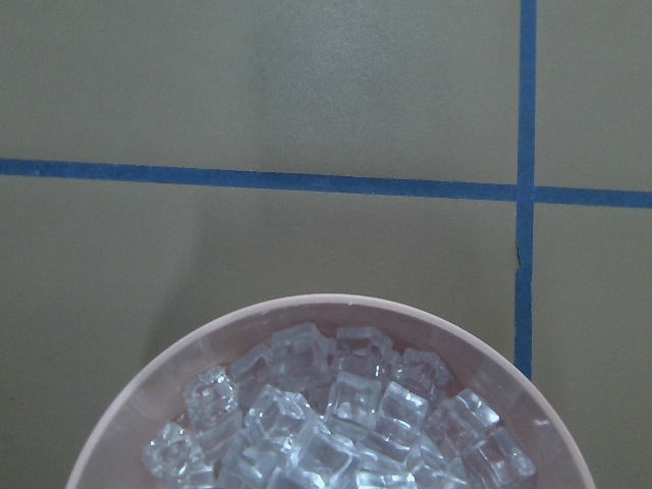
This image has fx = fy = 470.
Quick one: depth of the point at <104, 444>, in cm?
17.6
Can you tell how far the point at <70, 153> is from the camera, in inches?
11.0
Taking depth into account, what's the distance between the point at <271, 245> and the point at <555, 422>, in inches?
6.6
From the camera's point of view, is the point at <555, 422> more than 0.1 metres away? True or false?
true
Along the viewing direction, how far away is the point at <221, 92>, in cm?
28.4
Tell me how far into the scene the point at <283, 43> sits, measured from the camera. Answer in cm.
28.7
